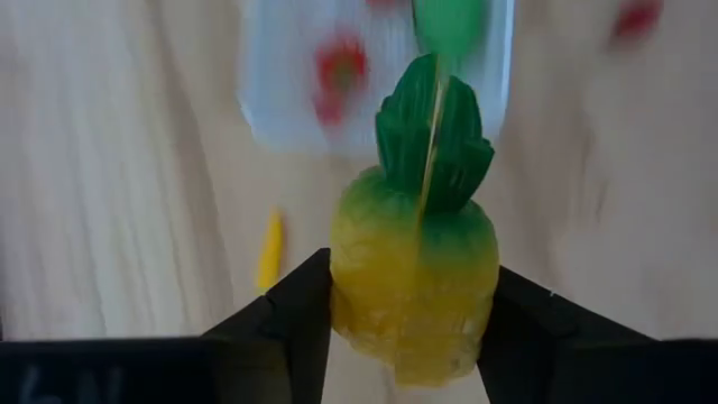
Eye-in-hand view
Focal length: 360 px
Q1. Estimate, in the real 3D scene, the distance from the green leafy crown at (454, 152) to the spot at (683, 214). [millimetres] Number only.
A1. 244

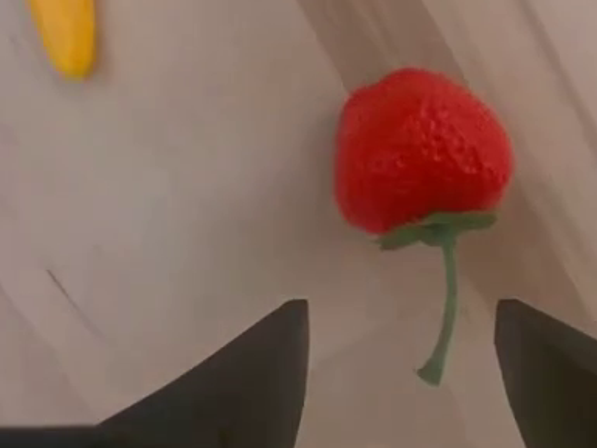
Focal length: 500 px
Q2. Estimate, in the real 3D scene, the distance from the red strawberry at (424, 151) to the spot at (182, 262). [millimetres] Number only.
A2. 79

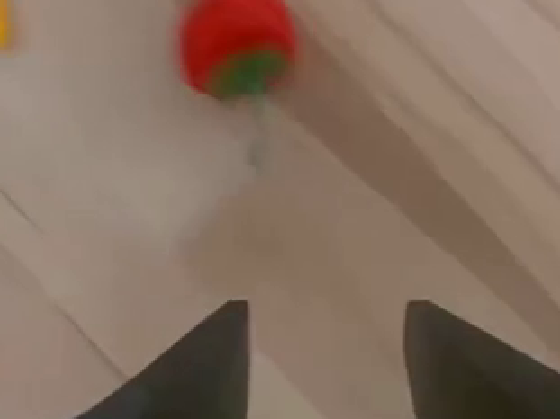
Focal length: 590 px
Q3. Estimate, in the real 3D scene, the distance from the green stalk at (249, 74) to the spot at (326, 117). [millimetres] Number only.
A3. 42

